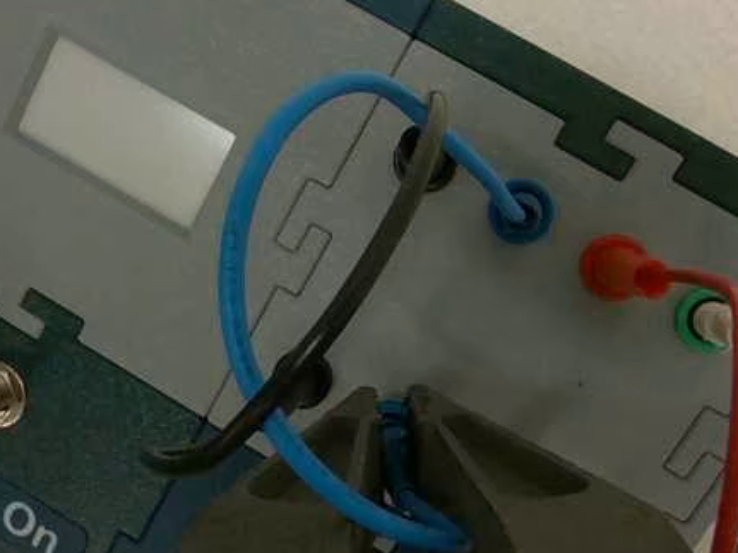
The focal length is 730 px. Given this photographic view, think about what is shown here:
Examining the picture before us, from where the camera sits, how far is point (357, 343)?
0.165 metres

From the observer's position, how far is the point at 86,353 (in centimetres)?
17.4

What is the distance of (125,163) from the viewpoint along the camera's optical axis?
16.8 centimetres

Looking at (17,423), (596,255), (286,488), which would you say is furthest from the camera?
(17,423)

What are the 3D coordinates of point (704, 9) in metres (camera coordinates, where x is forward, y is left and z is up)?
(0.230, -0.104, 0.083)

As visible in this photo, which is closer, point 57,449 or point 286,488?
point 286,488

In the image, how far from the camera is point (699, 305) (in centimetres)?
15.7

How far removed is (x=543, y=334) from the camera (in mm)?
161

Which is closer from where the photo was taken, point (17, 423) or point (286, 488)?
point (286, 488)

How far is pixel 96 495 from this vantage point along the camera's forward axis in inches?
6.97

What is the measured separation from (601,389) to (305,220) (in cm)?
7.5

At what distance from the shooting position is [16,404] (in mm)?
176

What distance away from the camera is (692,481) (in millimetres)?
161

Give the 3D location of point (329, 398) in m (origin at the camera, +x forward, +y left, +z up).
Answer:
(0.167, 0.009, -0.028)

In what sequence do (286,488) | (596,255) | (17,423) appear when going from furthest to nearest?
(17,423)
(596,255)
(286,488)

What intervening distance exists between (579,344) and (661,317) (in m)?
0.018

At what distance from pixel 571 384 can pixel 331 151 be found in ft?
0.242

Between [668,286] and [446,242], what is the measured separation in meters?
0.048

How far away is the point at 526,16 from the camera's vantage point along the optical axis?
0.236 m

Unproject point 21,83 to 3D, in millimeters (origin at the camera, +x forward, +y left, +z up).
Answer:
(169, 82, 46)

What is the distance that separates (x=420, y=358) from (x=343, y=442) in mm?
60

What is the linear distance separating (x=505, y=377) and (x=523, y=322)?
0.013m
